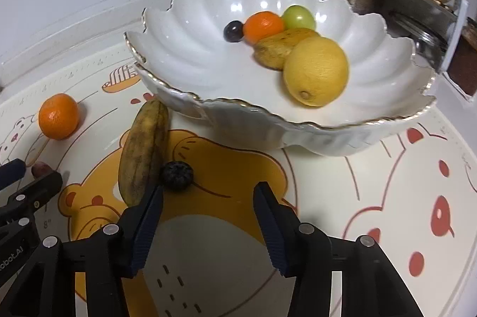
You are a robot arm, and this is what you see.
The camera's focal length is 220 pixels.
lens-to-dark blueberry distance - 135 millimetres
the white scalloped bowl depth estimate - 241 millimetres
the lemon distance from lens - 137 millimetres
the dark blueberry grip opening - 22 millimetres
